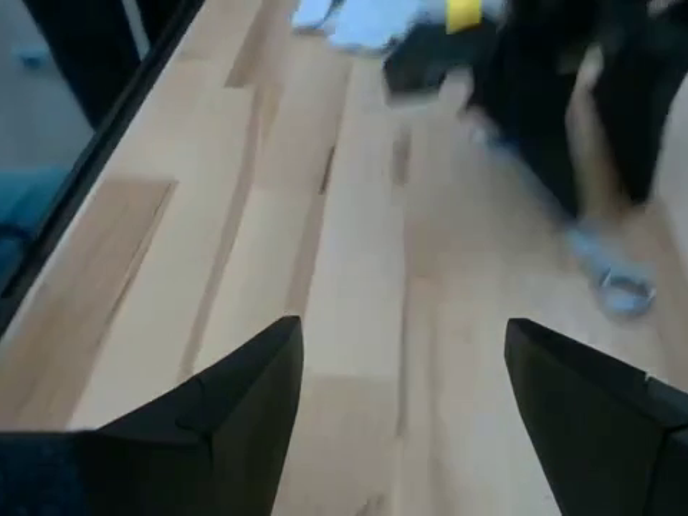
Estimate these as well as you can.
**What's the camera depth reading for pixel (x=235, y=245) (centimetres)? Roughly is fine. Number only.**
24

**Roughly how far is pixel (x=220, y=228) from pixel (x=333, y=65) in the actual scene (centimetres)? Roughly is fine. Number only.**
16

**what depth is pixel (x=430, y=35) at
Give it in centimetres. Roughly is fine. Number only.**
19

**Report the depth value at pixel (x=237, y=366). Give it in centimetres. Roughly is fine. Number only.**
8

**Taking depth into account, what's the distance between pixel (x=237, y=366) and pixel (x=330, y=261) (centimetres)? Roughly is fine. Number only.**
15

**What's the camera depth reading for pixel (x=420, y=330) (centimetres)? Roughly is fine. Number only.**
21

**Straight-line distance, pixel (x=420, y=330) to pixel (x=430, y=35) (centimetres)? Roughly is fine. Number only.**
12

**Estimate the camera's range to pixel (x=220, y=228). Give it in centimetres. Roughly is fine. Number only.**
25

